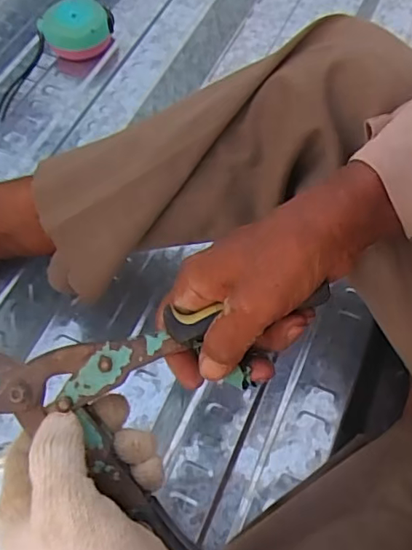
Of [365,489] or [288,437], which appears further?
[288,437]

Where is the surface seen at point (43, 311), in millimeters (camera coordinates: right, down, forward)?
(-158, 36, 521)

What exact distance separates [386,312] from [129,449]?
0.204 m

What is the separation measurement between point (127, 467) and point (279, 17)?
0.654 metres

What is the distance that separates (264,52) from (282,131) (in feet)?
1.275

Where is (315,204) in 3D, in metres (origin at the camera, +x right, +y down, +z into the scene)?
(0.061, -0.039, 0.294)

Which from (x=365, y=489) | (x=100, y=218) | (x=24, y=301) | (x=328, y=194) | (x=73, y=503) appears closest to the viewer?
(x=73, y=503)

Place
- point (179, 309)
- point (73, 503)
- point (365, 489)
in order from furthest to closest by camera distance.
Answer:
point (365, 489) > point (179, 309) > point (73, 503)

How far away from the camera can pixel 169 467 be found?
432 mm

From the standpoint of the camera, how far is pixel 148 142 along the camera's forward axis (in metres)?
0.422

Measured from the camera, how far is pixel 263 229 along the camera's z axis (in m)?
0.295

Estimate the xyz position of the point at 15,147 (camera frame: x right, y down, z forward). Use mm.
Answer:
(-199, -133, 560)

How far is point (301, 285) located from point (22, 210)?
276 millimetres

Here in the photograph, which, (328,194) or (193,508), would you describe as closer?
(328,194)

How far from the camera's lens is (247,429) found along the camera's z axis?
45.2 centimetres

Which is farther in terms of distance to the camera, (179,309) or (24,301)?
(24,301)

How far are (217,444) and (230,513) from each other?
2.14 inches

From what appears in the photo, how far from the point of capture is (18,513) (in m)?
0.279

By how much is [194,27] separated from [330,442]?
502mm

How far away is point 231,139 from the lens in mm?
404

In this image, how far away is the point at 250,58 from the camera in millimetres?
712

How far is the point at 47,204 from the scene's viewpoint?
17.55 inches

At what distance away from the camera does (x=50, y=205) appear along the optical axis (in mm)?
445
